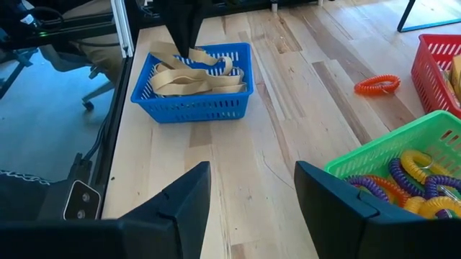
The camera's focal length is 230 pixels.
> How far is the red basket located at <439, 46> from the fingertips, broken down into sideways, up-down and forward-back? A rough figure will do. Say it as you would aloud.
two hundred seventy-eight millimetres to the right; fifty-one millimetres up; two hundred fifty-three millimetres forward
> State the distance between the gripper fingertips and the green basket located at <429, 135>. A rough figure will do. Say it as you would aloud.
two hundred forty-three millimetres
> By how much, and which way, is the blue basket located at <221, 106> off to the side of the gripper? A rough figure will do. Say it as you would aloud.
twenty-nine millimetres to the left
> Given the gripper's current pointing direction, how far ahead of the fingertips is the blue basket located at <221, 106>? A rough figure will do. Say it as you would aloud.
one hundred ninety-eight millimetres
